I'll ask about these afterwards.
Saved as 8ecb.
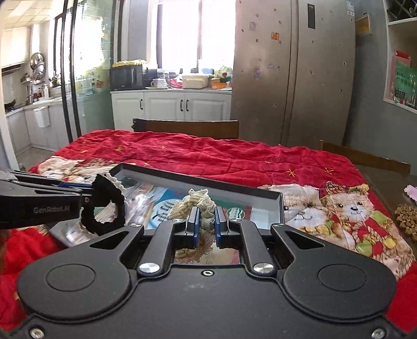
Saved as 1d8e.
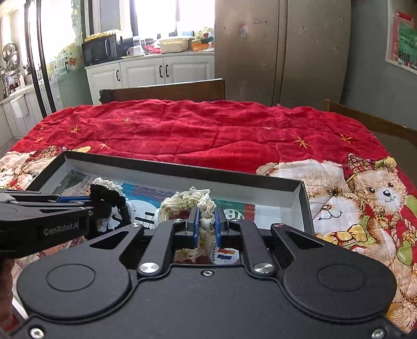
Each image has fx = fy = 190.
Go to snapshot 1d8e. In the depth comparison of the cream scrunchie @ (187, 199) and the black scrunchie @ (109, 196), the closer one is the cream scrunchie.
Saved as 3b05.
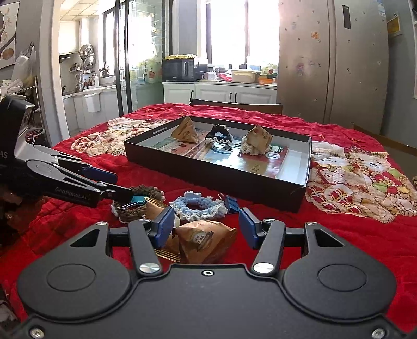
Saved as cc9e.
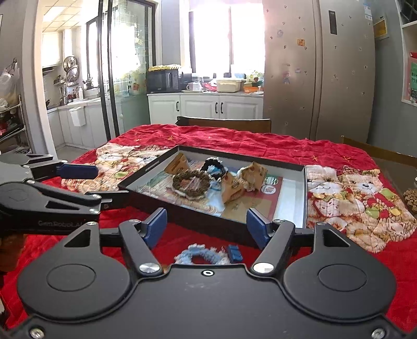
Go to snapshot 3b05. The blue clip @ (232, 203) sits 24.1 centimeters from the camera.
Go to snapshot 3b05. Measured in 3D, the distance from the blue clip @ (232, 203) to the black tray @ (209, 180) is 5.1 centimeters.
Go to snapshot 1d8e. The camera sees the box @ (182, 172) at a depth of 20.6 centimeters.
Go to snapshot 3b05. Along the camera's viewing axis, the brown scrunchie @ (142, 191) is 24.6 centimeters out.
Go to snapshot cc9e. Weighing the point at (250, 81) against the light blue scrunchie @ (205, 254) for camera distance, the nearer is the light blue scrunchie @ (205, 254).
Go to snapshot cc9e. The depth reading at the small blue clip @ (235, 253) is 23.6 centimeters.
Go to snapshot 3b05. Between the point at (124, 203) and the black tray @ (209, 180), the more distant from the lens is the black tray @ (209, 180).
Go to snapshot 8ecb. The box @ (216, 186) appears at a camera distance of 33.4 centimeters.
